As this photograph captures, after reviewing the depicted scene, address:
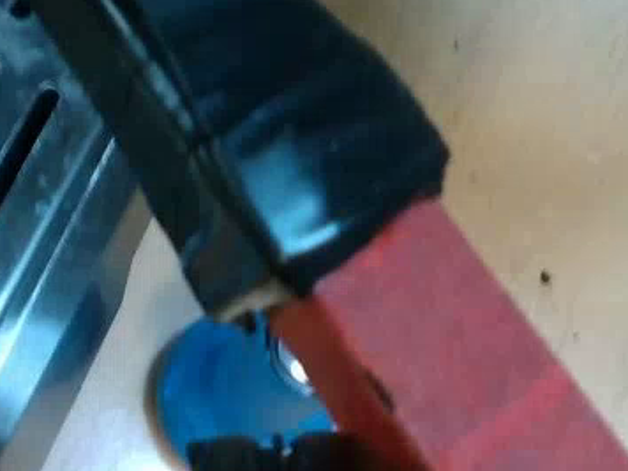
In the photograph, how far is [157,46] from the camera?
118 mm

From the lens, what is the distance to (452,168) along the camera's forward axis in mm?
349

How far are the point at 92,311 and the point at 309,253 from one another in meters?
0.153

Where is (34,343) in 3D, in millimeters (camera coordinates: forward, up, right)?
(233, -24, -62)

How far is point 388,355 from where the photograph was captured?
11.1 cm

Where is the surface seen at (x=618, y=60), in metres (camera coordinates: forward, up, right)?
(0.384, 0.061, 0.106)

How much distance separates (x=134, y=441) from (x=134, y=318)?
3.5 cm

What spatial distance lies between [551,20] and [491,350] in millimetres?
286

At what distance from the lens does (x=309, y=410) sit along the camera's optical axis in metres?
0.245

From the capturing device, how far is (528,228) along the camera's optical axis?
13.77 inches

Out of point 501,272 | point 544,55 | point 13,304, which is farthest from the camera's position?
point 544,55

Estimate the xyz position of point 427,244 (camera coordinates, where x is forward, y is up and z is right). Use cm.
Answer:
(11.7, -0.1, 1.2)

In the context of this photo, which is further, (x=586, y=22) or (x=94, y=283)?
(x=586, y=22)

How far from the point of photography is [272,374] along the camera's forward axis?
0.785 feet

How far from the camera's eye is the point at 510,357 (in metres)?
0.116

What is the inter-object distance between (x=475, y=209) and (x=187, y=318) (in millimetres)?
102

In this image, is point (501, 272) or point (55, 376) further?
point (501, 272)

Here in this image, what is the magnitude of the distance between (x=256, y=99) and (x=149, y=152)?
1.5 cm

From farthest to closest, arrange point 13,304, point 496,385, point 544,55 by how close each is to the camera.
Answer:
point 544,55 → point 13,304 → point 496,385

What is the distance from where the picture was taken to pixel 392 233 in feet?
0.379

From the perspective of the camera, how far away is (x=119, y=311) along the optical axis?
11.74 inches

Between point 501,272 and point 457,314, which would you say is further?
point 501,272

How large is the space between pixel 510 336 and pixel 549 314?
0.232m
